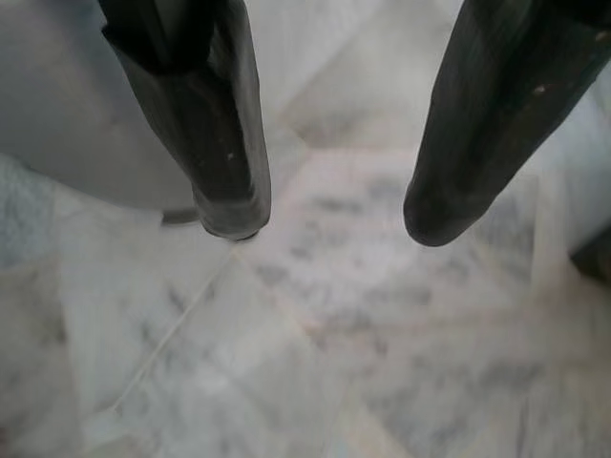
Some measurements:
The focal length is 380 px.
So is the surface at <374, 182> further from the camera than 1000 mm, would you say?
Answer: no
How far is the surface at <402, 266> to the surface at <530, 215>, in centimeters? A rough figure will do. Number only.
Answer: 24
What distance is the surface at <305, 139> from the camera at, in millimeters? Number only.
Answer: 611
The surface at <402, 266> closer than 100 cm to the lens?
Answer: yes
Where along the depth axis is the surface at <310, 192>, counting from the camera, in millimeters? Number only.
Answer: 613
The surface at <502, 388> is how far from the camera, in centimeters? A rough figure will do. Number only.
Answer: 64
